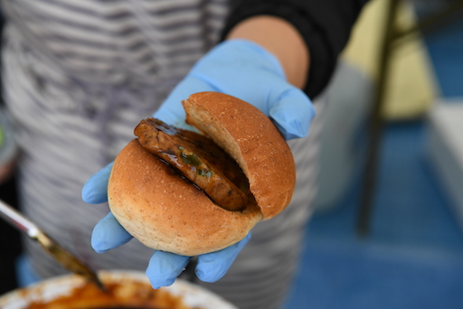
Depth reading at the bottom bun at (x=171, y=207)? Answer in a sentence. The z-distance from the camera to the bottom bun at (x=171, y=207) is 37.0 centimetres.
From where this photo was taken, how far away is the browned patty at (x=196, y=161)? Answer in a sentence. Relative to the camera, the browned patty at (x=196, y=161) sits at a depth of 36.8 centimetres.
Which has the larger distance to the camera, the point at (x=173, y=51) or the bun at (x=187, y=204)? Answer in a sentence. Seen from the camera, of the point at (x=173, y=51) and the bun at (x=187, y=204) the further one is the point at (x=173, y=51).
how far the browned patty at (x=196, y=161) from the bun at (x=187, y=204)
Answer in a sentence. The distance of the browned patty at (x=196, y=161) from the bun at (x=187, y=204) is about 2.6 centimetres.
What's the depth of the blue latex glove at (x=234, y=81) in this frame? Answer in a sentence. The depth at the blue latex glove at (x=234, y=81) is 44.5 centimetres.
